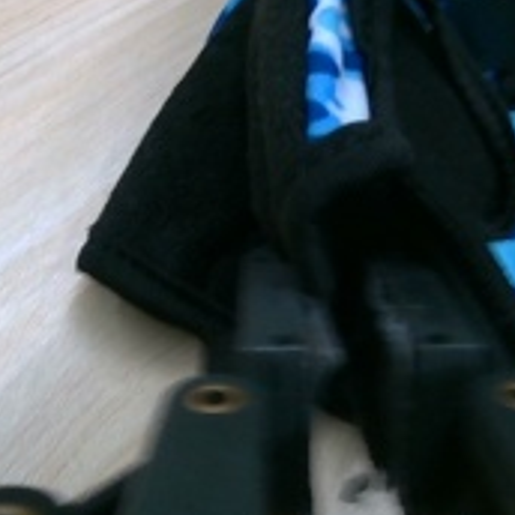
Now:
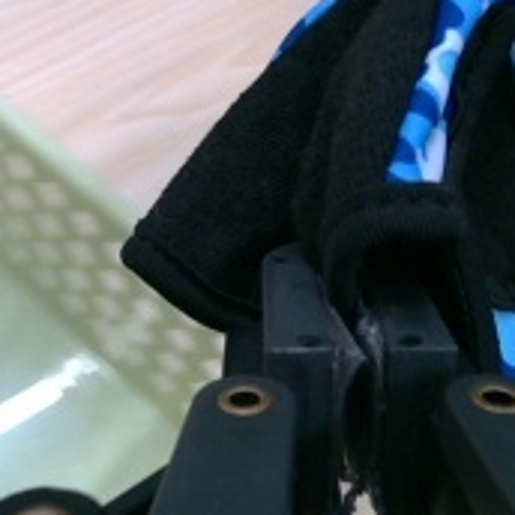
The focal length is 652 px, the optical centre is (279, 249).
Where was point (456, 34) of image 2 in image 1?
moved
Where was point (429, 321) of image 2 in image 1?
on the gripper
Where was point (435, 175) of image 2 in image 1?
moved
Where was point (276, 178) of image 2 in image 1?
moved
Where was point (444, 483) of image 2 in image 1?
on the gripper
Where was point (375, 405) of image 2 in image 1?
on the gripper
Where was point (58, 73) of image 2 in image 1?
out of view
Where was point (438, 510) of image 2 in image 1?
on the gripper
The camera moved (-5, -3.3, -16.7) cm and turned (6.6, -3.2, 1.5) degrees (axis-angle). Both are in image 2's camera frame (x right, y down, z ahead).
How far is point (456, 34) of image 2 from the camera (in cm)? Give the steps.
Same point in image 1: it moved, so can't triangulate
Estimated depth ≈ 9.7 cm
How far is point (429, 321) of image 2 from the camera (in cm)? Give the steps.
Same point in image 1: it moves with the camera, so can't triangulate
Estimated depth ≈ 8.1 cm
